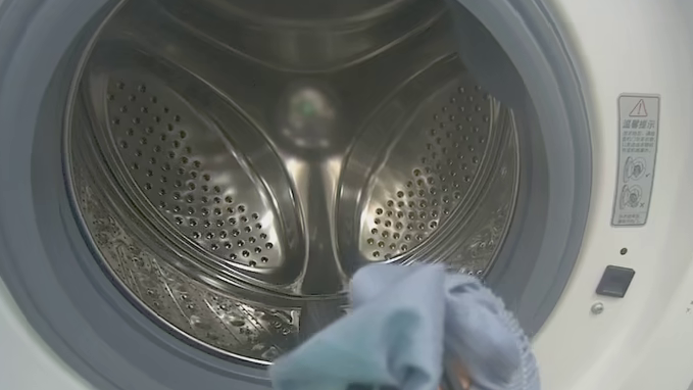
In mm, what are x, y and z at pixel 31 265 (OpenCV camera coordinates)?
(-158, 37, 269)

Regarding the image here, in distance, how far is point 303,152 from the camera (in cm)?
59.0

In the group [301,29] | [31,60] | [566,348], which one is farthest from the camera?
[301,29]

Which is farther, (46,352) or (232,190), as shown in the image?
(232,190)

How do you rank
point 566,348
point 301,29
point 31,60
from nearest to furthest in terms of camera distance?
1. point 31,60
2. point 566,348
3. point 301,29

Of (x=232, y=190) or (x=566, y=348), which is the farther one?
(x=232, y=190)

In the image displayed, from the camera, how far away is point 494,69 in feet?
0.883

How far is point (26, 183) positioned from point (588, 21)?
28.3 centimetres

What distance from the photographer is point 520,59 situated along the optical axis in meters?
0.246

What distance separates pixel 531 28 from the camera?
0.242m

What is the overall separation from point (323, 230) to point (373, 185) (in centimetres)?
8.2

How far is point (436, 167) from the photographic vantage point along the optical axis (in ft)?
2.012

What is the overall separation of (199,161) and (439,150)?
0.278m

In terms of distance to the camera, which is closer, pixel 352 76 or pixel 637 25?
pixel 637 25

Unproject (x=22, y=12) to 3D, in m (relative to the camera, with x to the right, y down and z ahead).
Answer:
(-0.131, -0.074, 0.227)

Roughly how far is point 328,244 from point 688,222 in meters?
0.418

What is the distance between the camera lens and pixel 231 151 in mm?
594

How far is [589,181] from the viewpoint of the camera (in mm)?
276

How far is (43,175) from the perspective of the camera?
273 millimetres

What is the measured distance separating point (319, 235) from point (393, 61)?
8.74 inches

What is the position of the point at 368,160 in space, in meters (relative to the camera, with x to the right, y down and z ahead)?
(0.027, -0.038, 0.602)

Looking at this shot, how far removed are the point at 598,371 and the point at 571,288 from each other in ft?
0.246

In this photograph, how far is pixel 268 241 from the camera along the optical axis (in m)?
0.629
